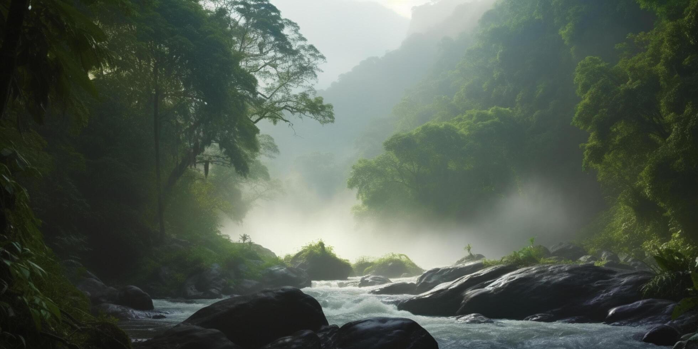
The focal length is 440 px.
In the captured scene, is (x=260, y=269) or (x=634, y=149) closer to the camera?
(x=634, y=149)

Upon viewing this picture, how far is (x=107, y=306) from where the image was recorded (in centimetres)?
1166

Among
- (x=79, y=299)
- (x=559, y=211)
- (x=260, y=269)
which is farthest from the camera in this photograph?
(x=559, y=211)

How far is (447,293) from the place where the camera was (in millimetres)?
13836

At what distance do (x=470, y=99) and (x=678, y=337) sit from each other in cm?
5164

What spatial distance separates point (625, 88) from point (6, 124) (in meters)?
20.8

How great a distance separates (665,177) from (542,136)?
25.7 metres

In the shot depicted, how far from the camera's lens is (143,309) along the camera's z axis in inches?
507

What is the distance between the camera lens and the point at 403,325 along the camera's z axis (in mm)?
8016

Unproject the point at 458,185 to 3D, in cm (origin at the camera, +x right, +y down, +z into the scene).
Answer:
(1148, 110, 4616)

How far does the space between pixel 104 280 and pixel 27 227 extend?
16.6m

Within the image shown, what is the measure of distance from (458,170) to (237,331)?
132 feet

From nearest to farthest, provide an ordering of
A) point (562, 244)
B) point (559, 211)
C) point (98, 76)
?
point (98, 76), point (562, 244), point (559, 211)

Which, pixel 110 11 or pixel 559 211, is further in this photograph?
pixel 559 211

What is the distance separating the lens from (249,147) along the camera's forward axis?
2659 centimetres

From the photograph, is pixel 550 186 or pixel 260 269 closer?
pixel 260 269

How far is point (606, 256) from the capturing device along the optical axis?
78.9 ft

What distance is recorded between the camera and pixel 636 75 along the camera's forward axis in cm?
1895

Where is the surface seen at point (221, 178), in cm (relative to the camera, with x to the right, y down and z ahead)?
(-1186, 38, 4103)

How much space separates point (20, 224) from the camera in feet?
9.31

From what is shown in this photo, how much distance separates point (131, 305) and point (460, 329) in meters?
9.40

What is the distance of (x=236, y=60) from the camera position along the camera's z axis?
23734 mm

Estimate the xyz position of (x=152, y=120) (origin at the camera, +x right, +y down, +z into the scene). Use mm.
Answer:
(-9906, -2734, 22234)
